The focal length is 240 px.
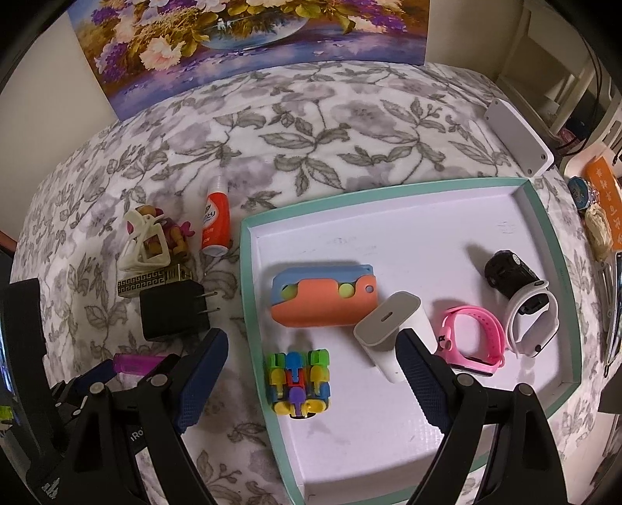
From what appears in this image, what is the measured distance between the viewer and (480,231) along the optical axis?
0.178m

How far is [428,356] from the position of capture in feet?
0.273

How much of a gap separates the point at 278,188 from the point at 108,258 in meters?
0.215

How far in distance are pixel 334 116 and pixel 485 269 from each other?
221 millimetres

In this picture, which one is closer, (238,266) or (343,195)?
(343,195)

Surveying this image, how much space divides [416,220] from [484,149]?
165 mm

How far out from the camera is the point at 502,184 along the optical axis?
170 mm

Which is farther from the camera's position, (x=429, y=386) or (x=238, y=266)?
(x=238, y=266)

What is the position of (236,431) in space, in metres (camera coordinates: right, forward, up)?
(-0.057, 0.149, -0.129)

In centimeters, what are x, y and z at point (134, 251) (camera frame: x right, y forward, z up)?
(-12.6, 13.8, 1.1)

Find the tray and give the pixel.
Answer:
(537, 218)

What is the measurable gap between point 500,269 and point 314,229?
15.6 cm

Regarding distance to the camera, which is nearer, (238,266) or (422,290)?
(422,290)

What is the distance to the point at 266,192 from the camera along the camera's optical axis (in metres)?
0.206

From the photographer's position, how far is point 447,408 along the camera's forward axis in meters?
0.059

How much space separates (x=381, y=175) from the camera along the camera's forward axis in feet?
0.667

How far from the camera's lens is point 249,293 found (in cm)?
15.7

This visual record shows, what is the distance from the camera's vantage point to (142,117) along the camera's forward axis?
286mm
